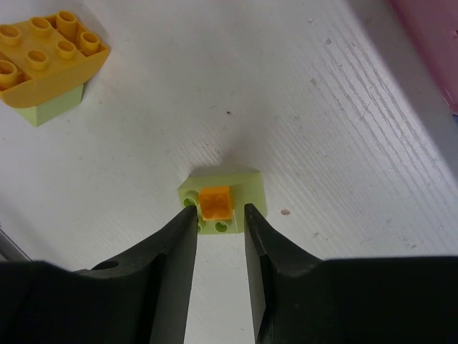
For lining up with the lime green brick at x=37, y=115, which lateral direction is correct for the gripper? -> Left
Tell me whether the small orange brick at x=215, y=200 is left or right of the lime green brick at x=37, y=115 in the image. -> Right
Moving the lime green brick at x=37, y=115 toward the small orange brick at x=215, y=200: up or down, as seen in the picture? -> Down
